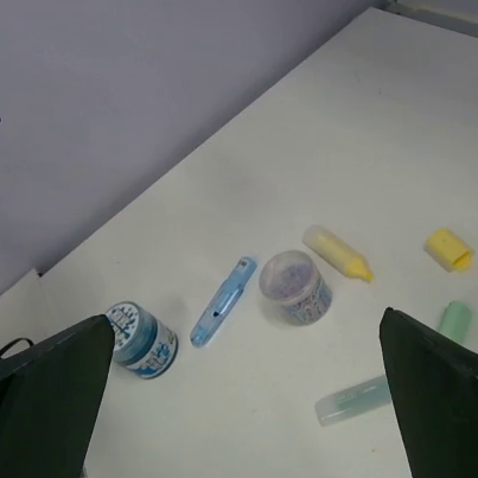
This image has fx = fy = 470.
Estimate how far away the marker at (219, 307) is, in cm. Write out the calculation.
Real size ≈ 11.6 cm
Opposite edges: (195, 344), (252, 258)
Size in pixels = √((252 - 195)² + (344 - 258)²) = 103 px
Distance from the camera = focal length · real size / size in pixels = 470 · 11.6 / 103 = 52.9 cm
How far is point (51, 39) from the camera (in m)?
0.590
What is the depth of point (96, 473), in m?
0.487
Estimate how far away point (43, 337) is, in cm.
64.7
